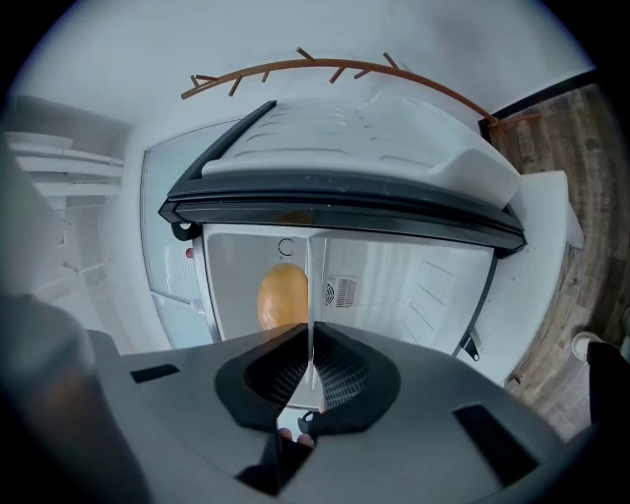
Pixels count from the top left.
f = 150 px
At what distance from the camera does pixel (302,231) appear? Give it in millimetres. About 151 mm
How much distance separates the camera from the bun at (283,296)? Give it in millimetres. About 129 mm
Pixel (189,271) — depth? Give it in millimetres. About 747 mm
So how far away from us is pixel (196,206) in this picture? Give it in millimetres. About 114 mm
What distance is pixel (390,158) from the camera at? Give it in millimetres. About 137 mm
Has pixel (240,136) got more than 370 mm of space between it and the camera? No
